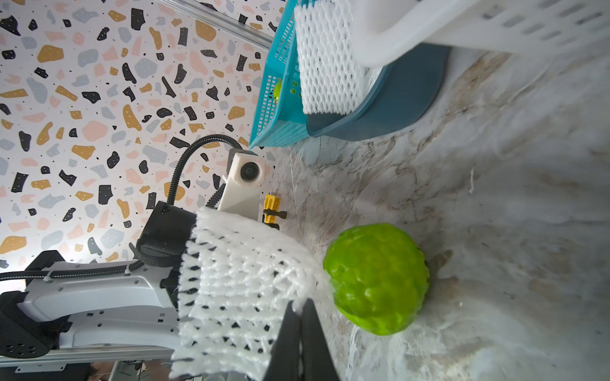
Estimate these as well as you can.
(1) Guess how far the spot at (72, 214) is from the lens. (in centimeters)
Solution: Somewhere near 63.0 cm.
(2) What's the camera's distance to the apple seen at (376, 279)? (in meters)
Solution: The apple seen at (376, 279) sits about 0.136 m away.
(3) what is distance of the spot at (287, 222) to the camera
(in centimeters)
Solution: Roughly 49.2 cm.
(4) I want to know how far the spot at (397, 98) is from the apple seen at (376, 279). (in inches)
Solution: Straight line: 5.0 in.
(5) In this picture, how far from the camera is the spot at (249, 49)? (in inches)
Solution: It's about 29.3 in away.
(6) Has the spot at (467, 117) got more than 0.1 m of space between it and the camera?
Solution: Yes.
